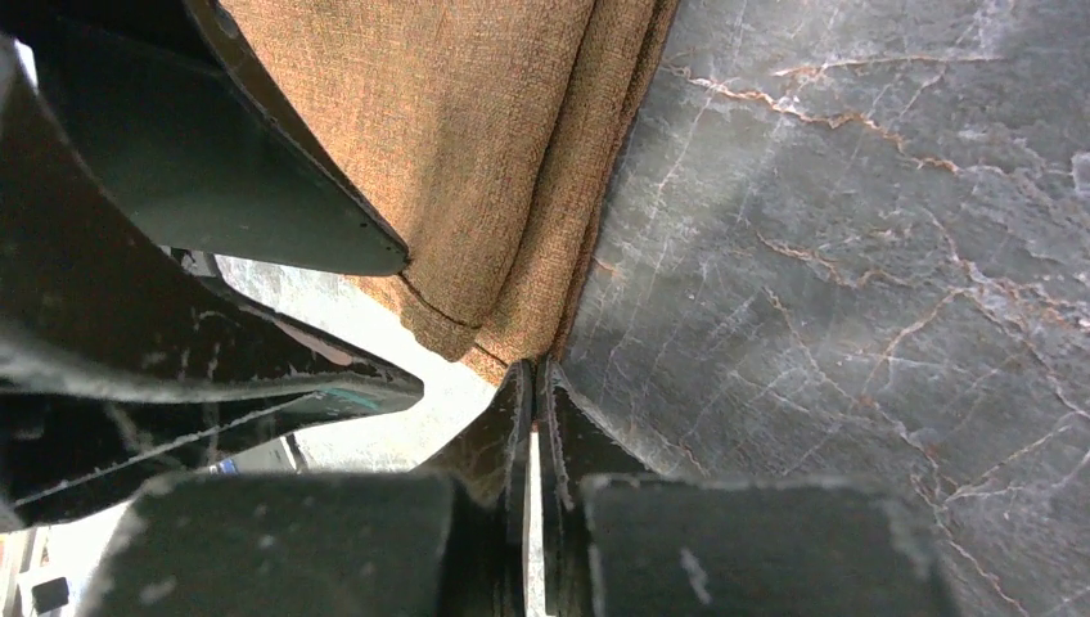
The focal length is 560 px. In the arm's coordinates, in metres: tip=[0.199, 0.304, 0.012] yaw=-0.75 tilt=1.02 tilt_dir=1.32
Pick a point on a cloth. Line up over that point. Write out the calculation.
Cloth: pixel (467, 99)
Where the gripper would land: (551, 369)
Error right in the picture ~ -0.016 m
Error up in the picture ~ 0.073 m
Picture right, in the arm's axes = (cos(yaw), sin(yaw)) = (cos(-0.75), sin(-0.75)) = (0.732, -0.682)
Picture up, in the arm's axes = (-sin(yaw), cos(yaw)) = (0.682, 0.732)
Move = error right * picture right + error up * picture up = -0.016 * (0.732, -0.682) + 0.073 * (0.682, 0.732) = (0.038, 0.064) m
Goal = tip + move = (0.199, 0.304) + (0.038, 0.064) = (0.237, 0.368) m
Length of the move = sqrt(0.038**2 + 0.064**2) = 0.074 m
Lined up already (within 0.02 m)? 0.074 >= 0.02, so no
